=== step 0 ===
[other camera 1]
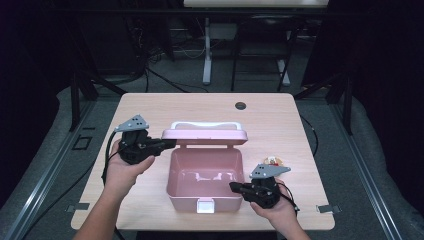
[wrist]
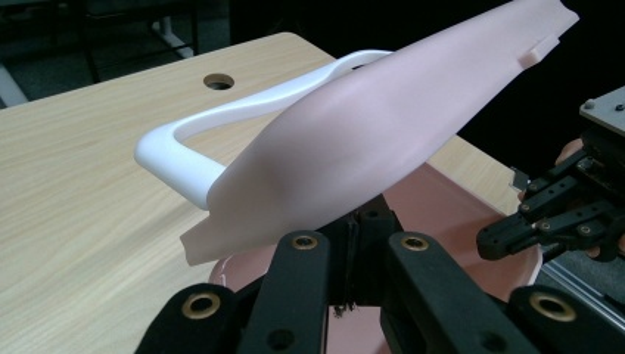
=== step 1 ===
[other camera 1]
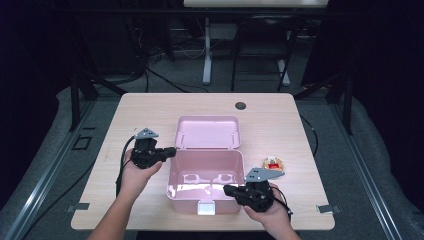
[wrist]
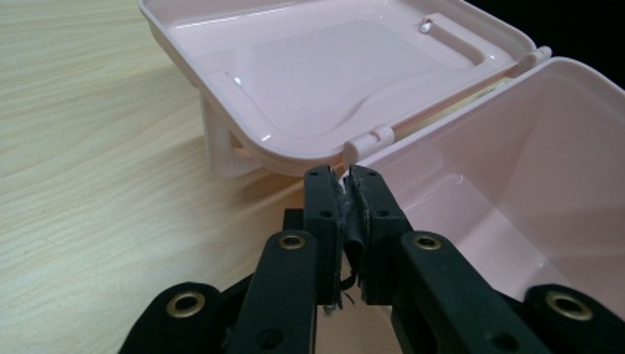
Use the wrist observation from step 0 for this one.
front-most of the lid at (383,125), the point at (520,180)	the lid at (383,125)
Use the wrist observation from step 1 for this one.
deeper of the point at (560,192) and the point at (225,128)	the point at (560,192)
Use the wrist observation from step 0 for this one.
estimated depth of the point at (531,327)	5.3 cm
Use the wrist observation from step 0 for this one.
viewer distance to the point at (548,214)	25.3 cm
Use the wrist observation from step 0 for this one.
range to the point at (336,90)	7.5 cm
